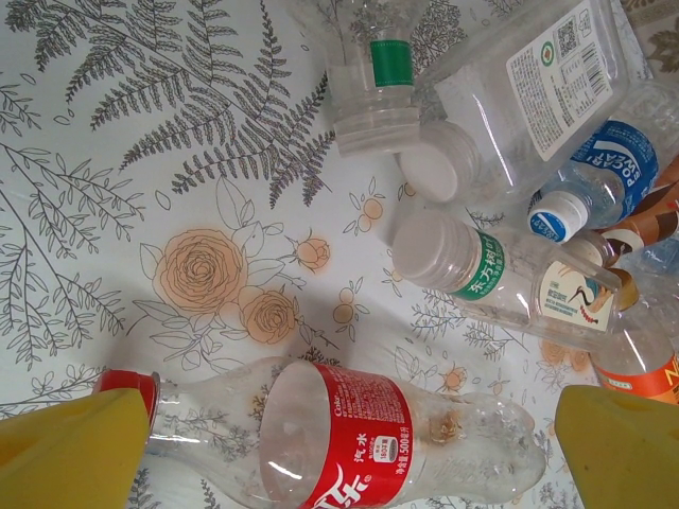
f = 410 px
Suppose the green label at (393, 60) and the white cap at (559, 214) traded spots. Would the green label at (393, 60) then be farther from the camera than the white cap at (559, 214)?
Yes.
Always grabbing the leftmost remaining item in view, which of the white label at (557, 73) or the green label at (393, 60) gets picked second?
The white label.
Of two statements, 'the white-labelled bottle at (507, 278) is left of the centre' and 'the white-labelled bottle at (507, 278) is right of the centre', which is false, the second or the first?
The first.
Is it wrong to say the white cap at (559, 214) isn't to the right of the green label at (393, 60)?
Yes.
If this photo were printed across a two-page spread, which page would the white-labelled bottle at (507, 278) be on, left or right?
Right.
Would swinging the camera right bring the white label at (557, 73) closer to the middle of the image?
Yes.
